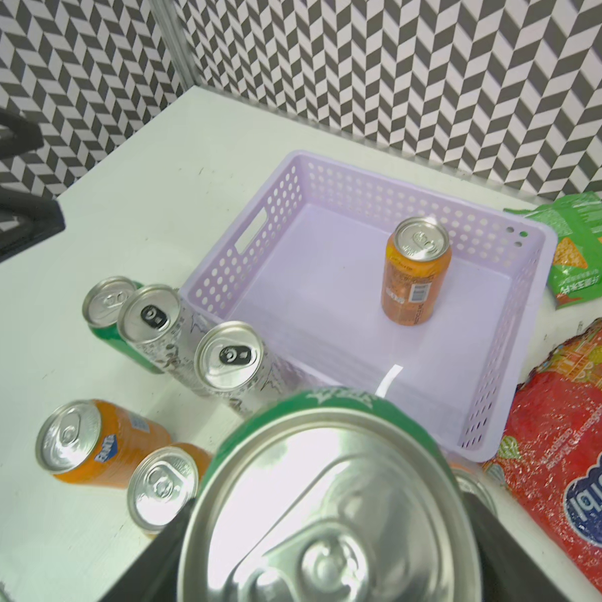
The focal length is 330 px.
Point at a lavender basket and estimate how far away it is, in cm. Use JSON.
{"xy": [290, 274], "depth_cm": 46.4}
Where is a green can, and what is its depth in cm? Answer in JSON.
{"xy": [330, 510], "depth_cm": 6.7}
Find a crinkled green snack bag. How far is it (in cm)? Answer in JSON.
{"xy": [597, 262], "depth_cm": 40.1}
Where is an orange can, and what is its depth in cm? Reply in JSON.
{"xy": [96, 440], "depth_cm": 26.7}
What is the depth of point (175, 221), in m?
0.53
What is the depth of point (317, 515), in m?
0.07
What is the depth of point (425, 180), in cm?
51.0
